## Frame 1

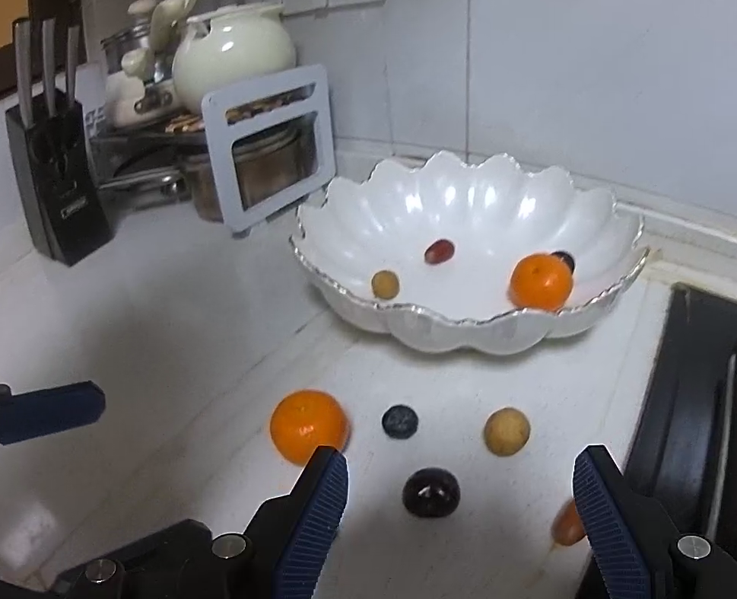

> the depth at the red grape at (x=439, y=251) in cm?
41.0 cm
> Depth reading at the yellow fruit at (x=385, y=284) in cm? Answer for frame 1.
37.0 cm
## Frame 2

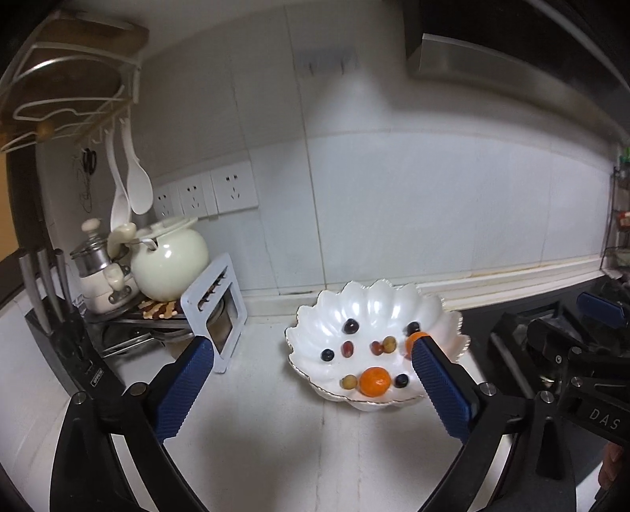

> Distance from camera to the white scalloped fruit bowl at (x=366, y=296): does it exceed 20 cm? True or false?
True
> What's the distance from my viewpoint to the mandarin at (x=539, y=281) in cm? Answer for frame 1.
32.3 cm
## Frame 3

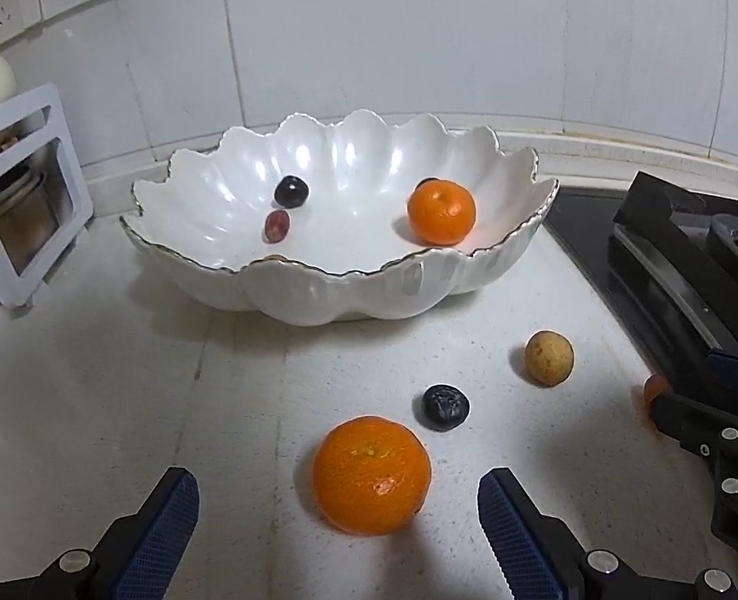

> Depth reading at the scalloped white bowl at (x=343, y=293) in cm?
19.3 cm
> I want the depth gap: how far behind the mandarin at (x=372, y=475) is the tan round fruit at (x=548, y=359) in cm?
6.3 cm
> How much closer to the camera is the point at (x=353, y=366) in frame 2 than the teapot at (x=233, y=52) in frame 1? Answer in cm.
10.8 cm
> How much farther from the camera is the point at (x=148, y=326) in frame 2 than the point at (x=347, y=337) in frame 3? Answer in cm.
8.9 cm
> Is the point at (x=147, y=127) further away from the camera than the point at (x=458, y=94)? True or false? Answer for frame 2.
True
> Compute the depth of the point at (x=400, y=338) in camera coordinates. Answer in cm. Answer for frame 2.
40.4 cm
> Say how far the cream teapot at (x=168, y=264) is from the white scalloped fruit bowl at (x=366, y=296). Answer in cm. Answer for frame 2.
37.2 cm
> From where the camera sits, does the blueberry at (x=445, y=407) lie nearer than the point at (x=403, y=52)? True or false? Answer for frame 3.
True
